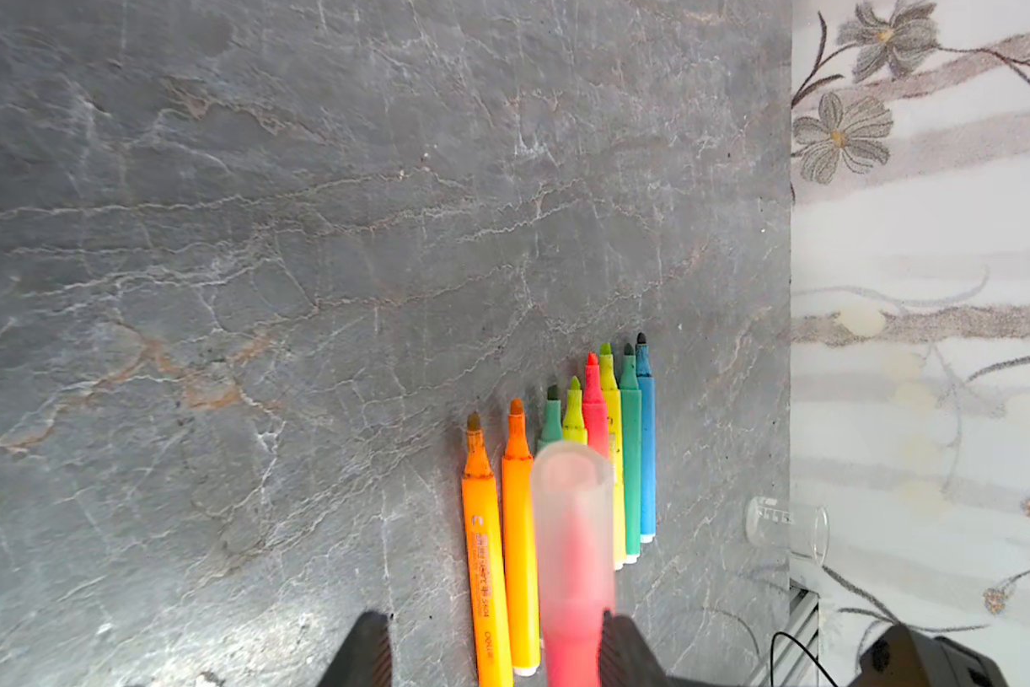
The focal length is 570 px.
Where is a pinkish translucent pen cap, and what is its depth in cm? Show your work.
Pixel: (573, 479)
Edges: (569, 441), (582, 636)
Size in the image = √((582 − 569)² + (636 − 441)²) = 195 px
Actual size ≈ 3.6 cm
Distance from the camera = focal length × actual size / size in the image = 570 × 3.6 / 195 = 10.5 cm
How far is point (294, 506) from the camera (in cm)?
19.4
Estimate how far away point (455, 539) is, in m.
0.250
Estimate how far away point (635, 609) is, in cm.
36.8
